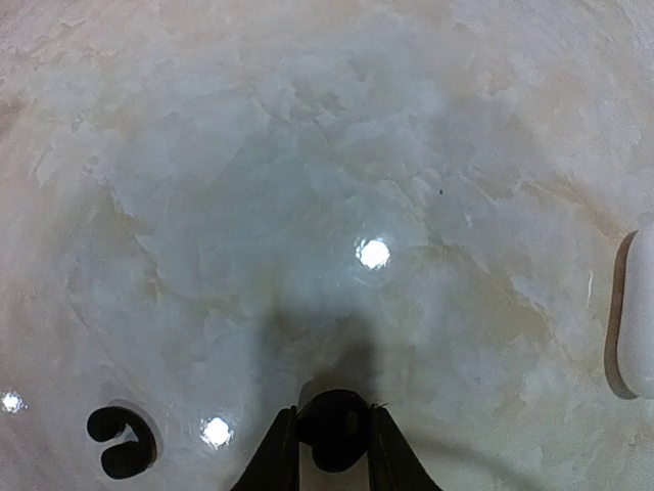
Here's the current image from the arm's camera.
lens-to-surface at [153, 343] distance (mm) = 106
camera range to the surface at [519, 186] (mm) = 110
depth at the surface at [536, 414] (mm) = 95
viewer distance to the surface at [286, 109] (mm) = 119
